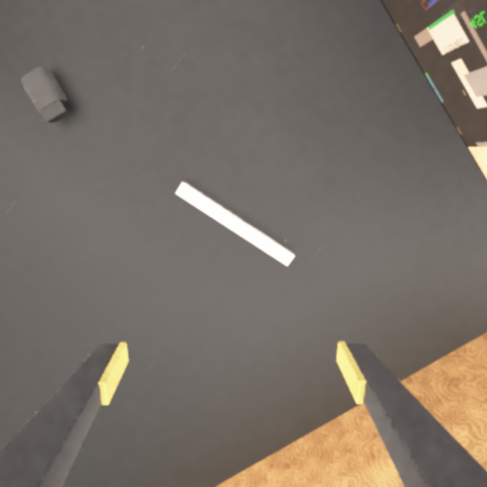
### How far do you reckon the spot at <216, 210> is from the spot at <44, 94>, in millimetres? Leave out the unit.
172

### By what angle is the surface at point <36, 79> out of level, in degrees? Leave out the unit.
2

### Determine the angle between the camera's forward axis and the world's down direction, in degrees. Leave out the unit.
14

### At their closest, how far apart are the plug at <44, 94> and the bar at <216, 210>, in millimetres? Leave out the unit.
112

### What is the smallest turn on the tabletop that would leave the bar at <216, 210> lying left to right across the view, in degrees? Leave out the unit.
34

